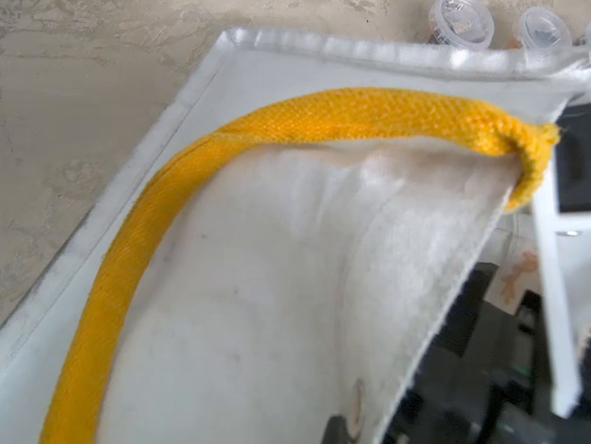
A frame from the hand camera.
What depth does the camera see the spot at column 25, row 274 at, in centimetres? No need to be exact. 31 cm.
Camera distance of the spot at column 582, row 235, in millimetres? 103 mm.
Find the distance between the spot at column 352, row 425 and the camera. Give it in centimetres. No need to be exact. 9 cm.
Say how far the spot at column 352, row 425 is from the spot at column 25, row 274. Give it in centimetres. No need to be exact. 30 cm.
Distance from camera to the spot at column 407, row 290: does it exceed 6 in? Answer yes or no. No.
